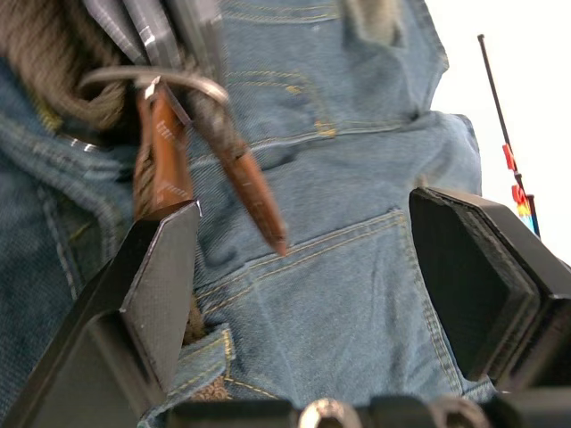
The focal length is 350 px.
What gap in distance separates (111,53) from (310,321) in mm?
148

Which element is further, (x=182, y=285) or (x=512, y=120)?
(x=512, y=120)

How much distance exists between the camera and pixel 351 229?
219mm

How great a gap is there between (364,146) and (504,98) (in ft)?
1.435

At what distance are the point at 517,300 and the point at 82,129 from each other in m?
0.127

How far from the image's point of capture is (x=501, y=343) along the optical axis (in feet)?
0.214

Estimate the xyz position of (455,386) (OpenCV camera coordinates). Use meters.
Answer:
(0.131, 0.133, 0.263)

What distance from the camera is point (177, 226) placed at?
0.285 ft

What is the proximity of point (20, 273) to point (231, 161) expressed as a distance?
0.236 ft

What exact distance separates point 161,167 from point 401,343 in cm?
19.9

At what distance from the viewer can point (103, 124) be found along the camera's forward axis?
0.113 metres

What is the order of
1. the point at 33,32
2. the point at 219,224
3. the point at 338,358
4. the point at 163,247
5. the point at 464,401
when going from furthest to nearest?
the point at 338,358 > the point at 219,224 > the point at 33,32 > the point at 163,247 > the point at 464,401

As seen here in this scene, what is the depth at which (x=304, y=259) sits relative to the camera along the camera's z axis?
0.620 ft

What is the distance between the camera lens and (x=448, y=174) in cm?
33.0

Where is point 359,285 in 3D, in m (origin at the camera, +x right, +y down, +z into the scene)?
(0.047, 0.046, 0.216)

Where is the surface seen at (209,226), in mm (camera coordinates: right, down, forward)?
(-32, 7, 154)

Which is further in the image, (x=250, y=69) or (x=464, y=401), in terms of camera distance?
(x=250, y=69)

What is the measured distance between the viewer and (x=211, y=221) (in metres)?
0.155

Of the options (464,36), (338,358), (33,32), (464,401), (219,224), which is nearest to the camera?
(464,401)

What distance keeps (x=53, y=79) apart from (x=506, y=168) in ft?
1.908

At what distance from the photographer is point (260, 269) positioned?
0.168 meters

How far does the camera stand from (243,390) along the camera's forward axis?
148 millimetres
